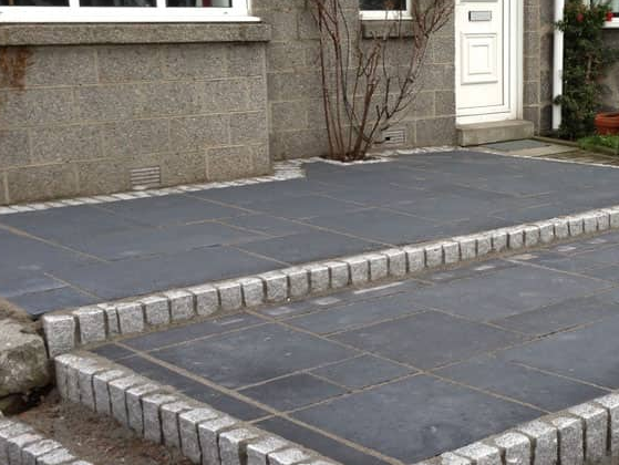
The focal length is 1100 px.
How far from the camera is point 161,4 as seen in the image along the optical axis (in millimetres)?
8906

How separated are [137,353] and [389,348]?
113 centimetres

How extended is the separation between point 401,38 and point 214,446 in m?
7.44

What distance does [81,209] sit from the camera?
8.05m

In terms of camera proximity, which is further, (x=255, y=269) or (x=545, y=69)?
(x=545, y=69)

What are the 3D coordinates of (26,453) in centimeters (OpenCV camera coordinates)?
(-109, 86, 437)

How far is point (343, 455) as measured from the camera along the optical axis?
148 inches

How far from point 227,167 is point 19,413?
457 cm

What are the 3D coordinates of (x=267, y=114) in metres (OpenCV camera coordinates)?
(-0.35, -1.00, 9.43)

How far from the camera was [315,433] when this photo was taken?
3972mm

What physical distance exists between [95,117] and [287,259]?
2.84 meters

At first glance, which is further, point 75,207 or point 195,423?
point 75,207

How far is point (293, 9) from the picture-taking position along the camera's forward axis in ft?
32.7

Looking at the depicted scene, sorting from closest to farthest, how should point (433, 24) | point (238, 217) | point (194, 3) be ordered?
1. point (238, 217)
2. point (194, 3)
3. point (433, 24)

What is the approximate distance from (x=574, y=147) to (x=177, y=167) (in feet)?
15.5

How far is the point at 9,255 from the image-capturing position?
660 centimetres

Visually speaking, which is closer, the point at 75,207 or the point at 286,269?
the point at 286,269

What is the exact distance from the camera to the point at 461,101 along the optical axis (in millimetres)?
11649

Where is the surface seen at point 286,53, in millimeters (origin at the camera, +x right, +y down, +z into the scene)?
(-202, -1607, 9988)

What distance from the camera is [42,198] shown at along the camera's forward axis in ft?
27.3

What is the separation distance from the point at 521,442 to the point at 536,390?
652 mm

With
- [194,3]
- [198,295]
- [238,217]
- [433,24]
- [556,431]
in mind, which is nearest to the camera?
[556,431]

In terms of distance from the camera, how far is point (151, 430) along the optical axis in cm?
431
